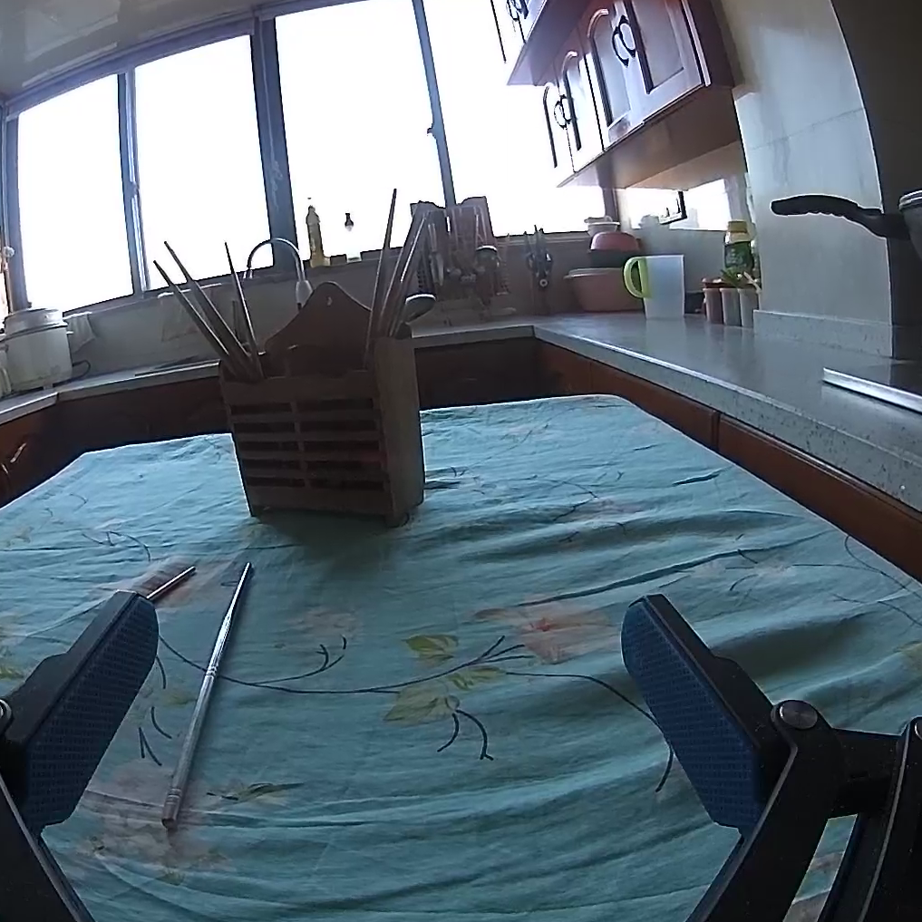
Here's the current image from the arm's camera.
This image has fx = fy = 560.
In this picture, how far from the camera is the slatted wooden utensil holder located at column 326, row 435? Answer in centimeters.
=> 41.6 centimeters
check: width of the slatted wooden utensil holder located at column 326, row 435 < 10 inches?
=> yes
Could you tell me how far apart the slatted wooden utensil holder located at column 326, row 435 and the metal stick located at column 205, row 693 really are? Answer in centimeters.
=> 22.3 centimeters
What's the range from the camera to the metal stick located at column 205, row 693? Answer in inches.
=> 9.1 inches
